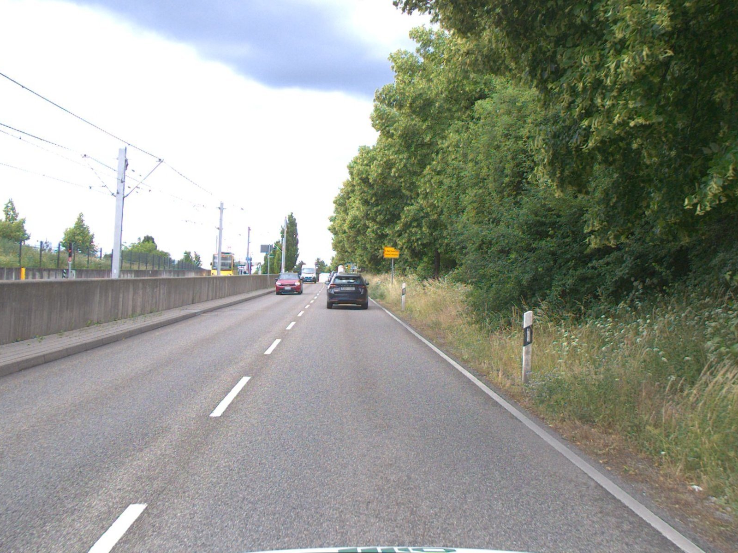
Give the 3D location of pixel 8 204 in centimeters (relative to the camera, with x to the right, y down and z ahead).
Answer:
(-2587, -496, 5314)

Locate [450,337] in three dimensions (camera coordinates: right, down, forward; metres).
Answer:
(1.97, 1.40, 18.11)

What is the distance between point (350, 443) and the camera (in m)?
6.89

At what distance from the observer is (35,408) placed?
827cm

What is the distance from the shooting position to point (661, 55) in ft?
22.0

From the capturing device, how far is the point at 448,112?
2130cm

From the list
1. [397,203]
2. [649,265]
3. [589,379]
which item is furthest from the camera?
[397,203]

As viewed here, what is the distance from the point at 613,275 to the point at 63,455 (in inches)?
441

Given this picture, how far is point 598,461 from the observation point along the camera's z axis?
642cm

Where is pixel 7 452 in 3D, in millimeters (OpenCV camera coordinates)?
(-3073, 1428, 6298)

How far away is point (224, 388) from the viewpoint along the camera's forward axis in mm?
9934

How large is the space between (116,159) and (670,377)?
31.5 m

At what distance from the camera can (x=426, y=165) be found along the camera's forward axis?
2283 cm

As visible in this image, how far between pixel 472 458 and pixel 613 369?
104 inches

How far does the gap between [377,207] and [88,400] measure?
27158 mm

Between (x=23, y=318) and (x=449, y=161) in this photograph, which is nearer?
(x=23, y=318)

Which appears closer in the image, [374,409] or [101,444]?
[101,444]

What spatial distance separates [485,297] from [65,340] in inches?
352

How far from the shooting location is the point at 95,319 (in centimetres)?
1748

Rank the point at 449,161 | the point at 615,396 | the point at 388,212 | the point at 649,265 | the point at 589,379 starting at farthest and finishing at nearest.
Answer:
1. the point at 388,212
2. the point at 449,161
3. the point at 649,265
4. the point at 589,379
5. the point at 615,396

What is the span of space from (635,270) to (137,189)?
86.3 feet

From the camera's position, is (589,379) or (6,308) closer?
(589,379)

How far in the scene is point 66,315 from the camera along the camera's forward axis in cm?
1555
